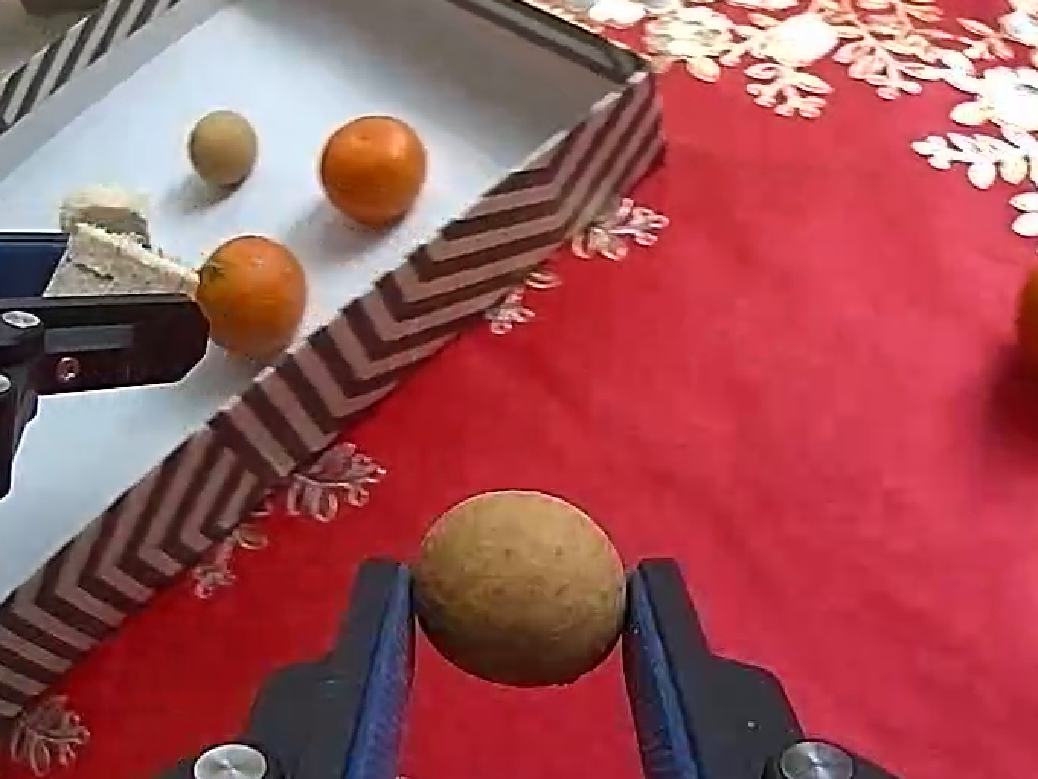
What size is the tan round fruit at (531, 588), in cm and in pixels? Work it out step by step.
Actual size ~ 2.7 cm
Endpoints: (413, 588), (624, 588)
Apparent size = 624 - 413 = 211 px
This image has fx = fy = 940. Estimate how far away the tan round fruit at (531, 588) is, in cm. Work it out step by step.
Distance = focal length * actual size / apparent size = 940 * 2.7 / 211 = 12.0 cm
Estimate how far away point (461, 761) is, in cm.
18.8
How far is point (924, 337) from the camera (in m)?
0.22
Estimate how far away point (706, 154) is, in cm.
26.7
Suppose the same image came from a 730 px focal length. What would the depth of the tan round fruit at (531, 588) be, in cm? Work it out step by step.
Distance = focal length * actual size / apparent size = 730 * 2.7 / 211 = 9.3 cm
